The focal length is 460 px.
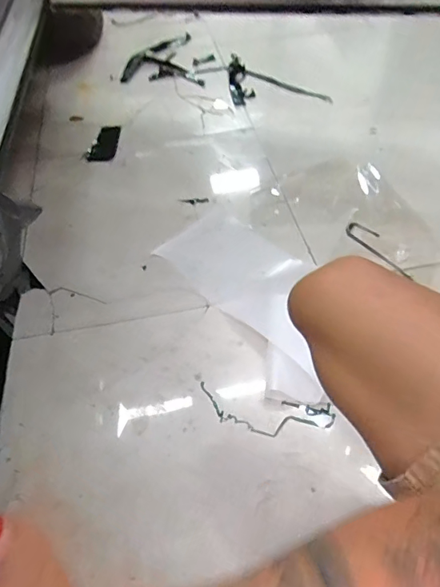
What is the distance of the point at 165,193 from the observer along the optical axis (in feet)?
3.753

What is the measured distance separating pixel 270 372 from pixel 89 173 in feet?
2.491

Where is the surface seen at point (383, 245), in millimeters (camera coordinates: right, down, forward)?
(346, -102, 965)

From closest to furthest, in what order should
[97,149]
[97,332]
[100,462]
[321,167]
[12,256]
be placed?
[12,256] → [100,462] → [97,332] → [321,167] → [97,149]

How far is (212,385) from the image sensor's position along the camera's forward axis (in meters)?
0.763

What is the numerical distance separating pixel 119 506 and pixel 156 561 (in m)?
0.086

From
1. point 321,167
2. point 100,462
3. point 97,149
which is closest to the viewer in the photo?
point 100,462

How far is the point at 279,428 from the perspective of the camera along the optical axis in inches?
27.93

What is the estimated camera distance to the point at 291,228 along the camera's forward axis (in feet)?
3.360

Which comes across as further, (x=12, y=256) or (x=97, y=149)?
(x=97, y=149)

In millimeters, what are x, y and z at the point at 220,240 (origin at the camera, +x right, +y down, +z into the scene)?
(1, -115, 992)

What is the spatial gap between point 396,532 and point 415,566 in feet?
0.058

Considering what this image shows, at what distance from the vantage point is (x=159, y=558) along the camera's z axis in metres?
0.596

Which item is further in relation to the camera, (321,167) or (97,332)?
(321,167)

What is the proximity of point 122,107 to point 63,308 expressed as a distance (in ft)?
2.597

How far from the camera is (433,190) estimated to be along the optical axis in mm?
1338

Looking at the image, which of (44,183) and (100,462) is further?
(44,183)

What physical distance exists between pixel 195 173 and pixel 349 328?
0.881 metres

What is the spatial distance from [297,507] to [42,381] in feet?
1.509

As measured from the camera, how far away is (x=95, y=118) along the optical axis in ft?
4.464

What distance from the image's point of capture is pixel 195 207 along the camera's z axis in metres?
1.071

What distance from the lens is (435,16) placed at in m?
1.013

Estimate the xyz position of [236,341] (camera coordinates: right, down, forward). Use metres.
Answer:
(0.029, 0.085, 0.809)
